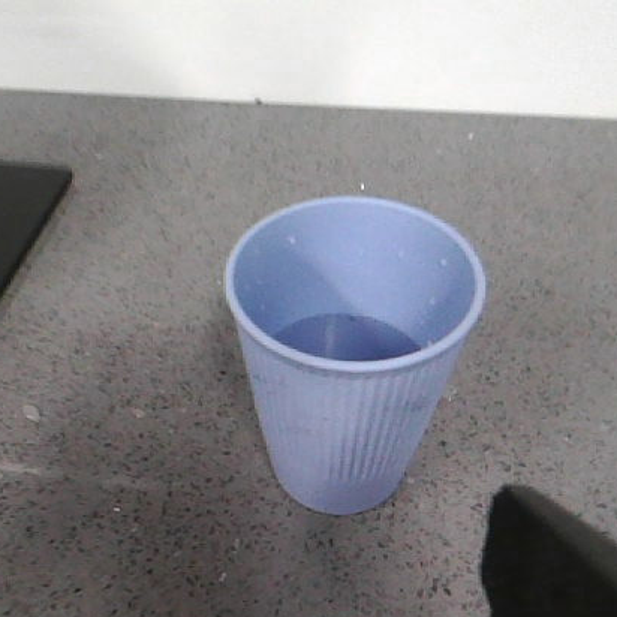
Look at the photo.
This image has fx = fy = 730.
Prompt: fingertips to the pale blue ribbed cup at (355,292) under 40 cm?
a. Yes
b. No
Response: a

